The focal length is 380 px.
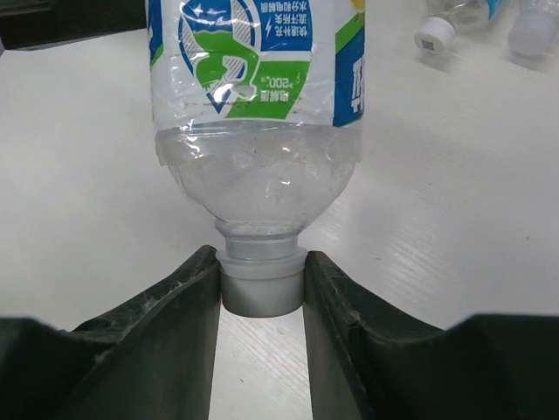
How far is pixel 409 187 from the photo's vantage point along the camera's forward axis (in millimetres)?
336

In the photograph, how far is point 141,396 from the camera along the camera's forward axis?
0.192 feet

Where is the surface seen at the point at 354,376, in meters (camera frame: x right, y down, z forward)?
(0.012, 0.028, 0.063)

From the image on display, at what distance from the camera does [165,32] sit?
0.095 m

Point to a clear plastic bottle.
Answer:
[259, 105]

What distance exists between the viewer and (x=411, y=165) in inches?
13.35

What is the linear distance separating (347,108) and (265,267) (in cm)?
5.3

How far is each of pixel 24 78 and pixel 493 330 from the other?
652mm

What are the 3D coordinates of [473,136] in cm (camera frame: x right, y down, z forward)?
(16.8, -6.3, 32.9)

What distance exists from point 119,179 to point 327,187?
381 millimetres

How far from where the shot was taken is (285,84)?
0.314 ft

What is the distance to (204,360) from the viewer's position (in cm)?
10.6

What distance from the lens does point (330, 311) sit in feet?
0.277

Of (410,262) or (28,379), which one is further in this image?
(410,262)

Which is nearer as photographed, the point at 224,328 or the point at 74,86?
the point at 224,328

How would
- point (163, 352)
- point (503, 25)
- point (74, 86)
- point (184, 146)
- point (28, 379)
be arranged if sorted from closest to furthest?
point (28, 379)
point (163, 352)
point (184, 146)
point (503, 25)
point (74, 86)

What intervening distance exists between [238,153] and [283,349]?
0.903 ft

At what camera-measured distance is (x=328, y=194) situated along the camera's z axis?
112mm
